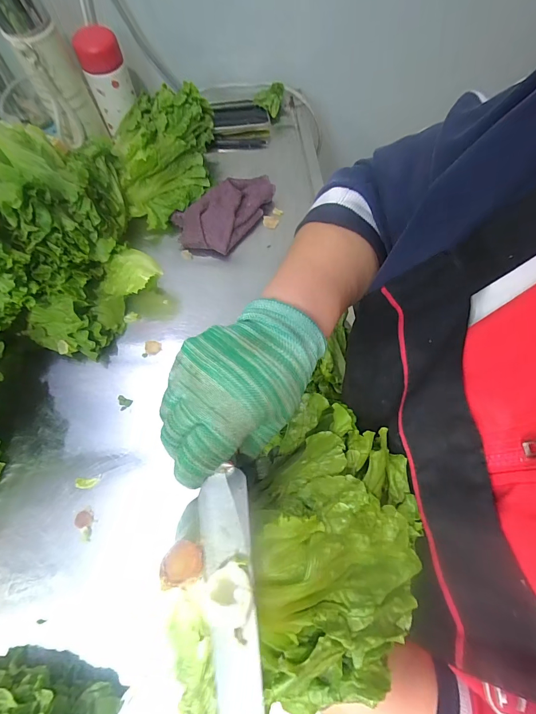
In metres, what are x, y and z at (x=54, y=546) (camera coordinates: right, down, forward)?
(-0.256, 0.226, 0.417)

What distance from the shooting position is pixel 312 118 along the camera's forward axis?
681mm

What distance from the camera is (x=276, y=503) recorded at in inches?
8.16

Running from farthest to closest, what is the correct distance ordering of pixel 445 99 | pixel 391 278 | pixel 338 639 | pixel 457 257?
1. pixel 445 99
2. pixel 391 278
3. pixel 457 257
4. pixel 338 639

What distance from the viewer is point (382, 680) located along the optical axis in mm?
194

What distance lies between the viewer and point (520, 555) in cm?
17.0

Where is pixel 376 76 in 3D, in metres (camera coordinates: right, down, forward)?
(0.150, -0.389, 0.485)

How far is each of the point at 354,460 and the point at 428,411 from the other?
58 mm

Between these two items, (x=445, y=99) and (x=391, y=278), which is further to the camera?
(x=445, y=99)

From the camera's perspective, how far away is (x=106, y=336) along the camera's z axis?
49.0 cm

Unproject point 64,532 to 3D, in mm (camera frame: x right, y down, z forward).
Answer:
(-247, 213, 422)

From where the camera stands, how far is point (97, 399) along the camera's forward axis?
19.00 inches

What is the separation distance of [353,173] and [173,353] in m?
0.330

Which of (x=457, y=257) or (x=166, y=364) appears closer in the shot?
(x=457, y=257)

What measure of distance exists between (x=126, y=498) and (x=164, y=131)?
21.76 inches

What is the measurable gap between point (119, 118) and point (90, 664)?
79.1 cm

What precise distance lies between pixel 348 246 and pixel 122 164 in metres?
0.463

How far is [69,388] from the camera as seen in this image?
1.617ft

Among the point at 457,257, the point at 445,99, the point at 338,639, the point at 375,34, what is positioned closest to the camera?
the point at 338,639

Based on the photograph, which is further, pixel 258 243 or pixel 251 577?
pixel 258 243

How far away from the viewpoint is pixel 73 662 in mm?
377

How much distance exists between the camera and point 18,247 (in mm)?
415

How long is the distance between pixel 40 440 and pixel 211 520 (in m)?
0.395
